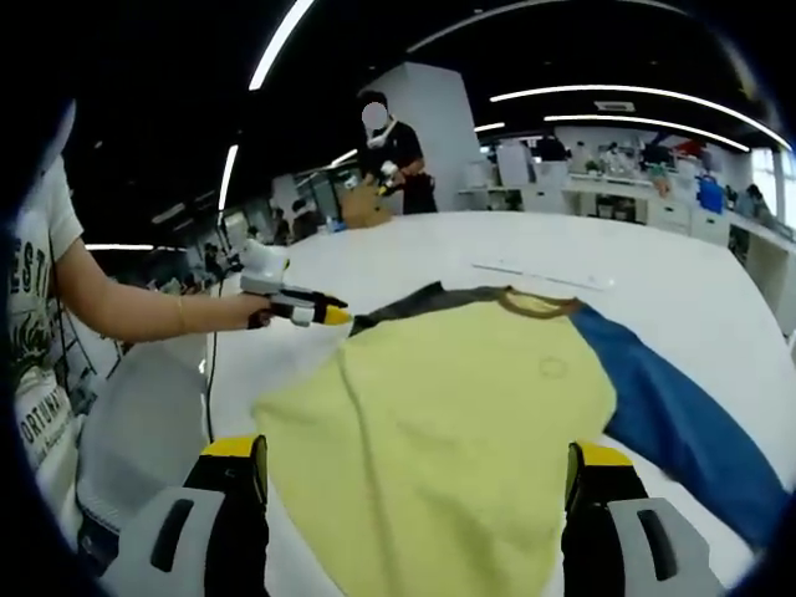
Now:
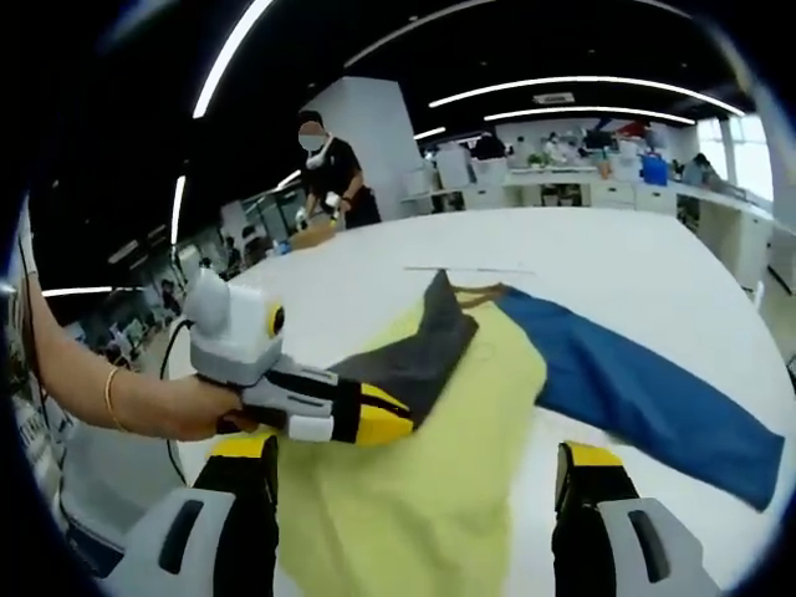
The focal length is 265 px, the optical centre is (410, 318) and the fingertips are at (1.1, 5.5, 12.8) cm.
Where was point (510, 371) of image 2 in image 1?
[581, 393]
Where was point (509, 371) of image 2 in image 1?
[580, 393]
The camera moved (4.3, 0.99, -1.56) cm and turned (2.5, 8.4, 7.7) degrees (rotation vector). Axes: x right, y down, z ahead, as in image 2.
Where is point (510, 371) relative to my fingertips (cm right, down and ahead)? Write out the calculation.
Same point in image 1: (581, 393)
Lens distortion: too large to triangulate
Depth ~ 22.7 cm
Right of the camera ~ 9.2 cm
Down from the camera ~ 4.8 cm
Offset = (right, down, depth) - fingertips = (9.2, 4.8, 22.7) - (1.1, 5.5, 12.8) = (8.1, -0.7, 9.9) cm
Between the fingers? no
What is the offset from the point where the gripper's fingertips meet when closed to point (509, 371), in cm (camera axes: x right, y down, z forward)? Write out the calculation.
Same point in image 1: (580, 393)
Lens distortion: too large to triangulate
Depth ~ 22.8 cm
Right of the camera ~ 9.1 cm
Down from the camera ~ 4.9 cm
Offset = (right, down, depth) - fingertips = (9.1, 4.9, 22.8) - (1.1, 5.5, 12.8) = (8.0, -0.6, 10.0) cm
Between the fingers? no
